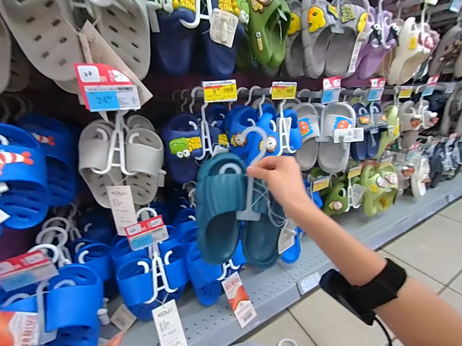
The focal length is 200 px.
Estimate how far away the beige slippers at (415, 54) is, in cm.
77.6
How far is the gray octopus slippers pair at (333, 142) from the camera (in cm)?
67.9
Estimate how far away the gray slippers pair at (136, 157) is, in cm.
50.6
